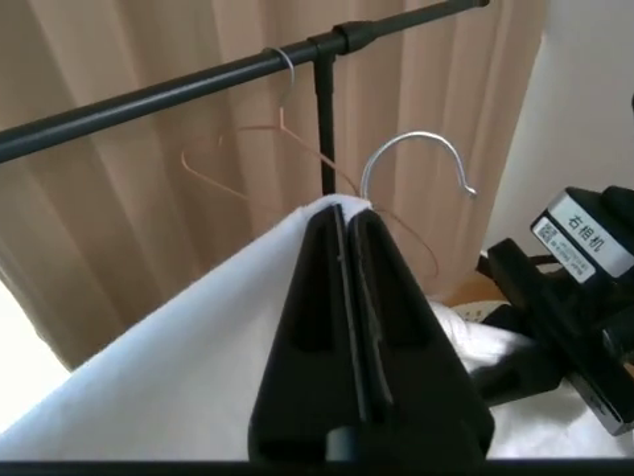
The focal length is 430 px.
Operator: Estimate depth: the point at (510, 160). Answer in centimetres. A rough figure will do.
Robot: 107 centimetres
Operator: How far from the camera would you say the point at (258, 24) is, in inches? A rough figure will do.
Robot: 19 inches
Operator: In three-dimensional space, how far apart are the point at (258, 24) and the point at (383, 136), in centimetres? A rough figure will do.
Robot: 31 centimetres
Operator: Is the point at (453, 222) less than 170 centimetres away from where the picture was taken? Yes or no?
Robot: yes
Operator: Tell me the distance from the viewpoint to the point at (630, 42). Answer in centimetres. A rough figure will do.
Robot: 79 centimetres
